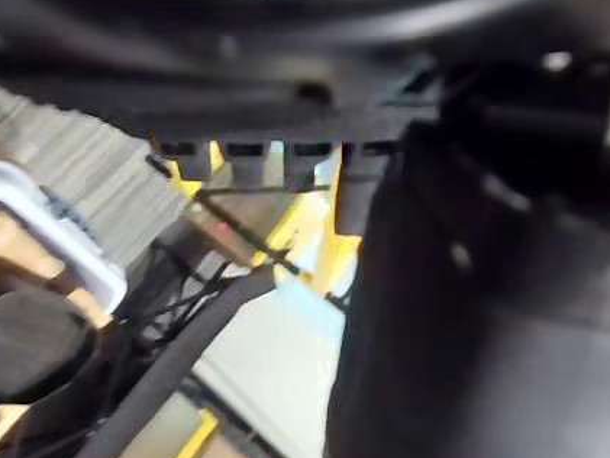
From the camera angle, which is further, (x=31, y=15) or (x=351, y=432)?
(x=351, y=432)

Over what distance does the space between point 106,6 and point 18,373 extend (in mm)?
663

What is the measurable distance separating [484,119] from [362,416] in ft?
0.139

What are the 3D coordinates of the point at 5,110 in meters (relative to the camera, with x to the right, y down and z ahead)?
(-0.704, -0.277, 0.956)

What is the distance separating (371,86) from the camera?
0.172 ft

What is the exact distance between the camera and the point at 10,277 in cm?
45.1

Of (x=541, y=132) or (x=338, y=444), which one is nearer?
(x=541, y=132)

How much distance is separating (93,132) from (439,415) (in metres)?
1.414

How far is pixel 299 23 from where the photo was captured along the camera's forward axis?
45 mm

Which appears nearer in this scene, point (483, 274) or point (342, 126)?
point (483, 274)

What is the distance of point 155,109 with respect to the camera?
0.191 ft

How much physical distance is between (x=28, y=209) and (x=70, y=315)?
204mm

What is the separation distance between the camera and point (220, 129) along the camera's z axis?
0.071m

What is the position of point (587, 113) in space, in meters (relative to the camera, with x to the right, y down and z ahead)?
(0.029, -0.012, 0.047)

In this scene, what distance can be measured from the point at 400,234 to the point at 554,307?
1.8 centimetres

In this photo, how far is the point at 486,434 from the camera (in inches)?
1.96

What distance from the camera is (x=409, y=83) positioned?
5.2 centimetres

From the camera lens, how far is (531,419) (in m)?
0.048

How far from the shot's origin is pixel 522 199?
44mm

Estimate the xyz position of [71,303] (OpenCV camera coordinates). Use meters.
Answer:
(-0.323, 0.104, 0.575)
